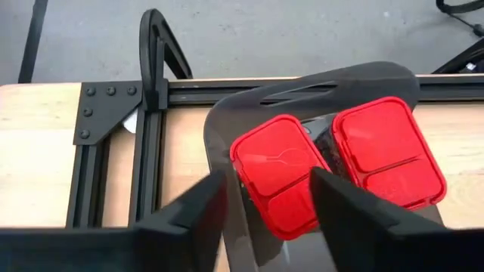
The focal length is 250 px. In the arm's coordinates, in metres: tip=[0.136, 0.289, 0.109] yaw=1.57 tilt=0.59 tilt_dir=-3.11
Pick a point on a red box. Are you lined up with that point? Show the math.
Red box: pixel (274, 153)
Spot straight below the gripper: (264, 184)
Offset right in the picture: about 0.006 m
Offset up in the picture: about 0.017 m
Picture right, in the arm's axes = (cos(yaw), sin(yaw)) = (cos(1.57), sin(1.57)) = (0.001, 1.000)
Picture up, in the arm's axes = (-sin(yaw), cos(yaw)) = (-1.000, 0.001)
Move = offset right * picture right + offset up * picture up = 0.006 * (0.001, 1.000) + 0.017 * (-1.000, 0.001) = (-0.017, 0.006) m
Goal = tip + move = (0.136, 0.289) + (-0.017, 0.006) = (0.119, 0.295) m
Length of the move = sqrt((-0.017)^2 + 0.006^2) = 0.018 m
Lined up (within 0.02 m)? 0.018 < 0.02, so yes
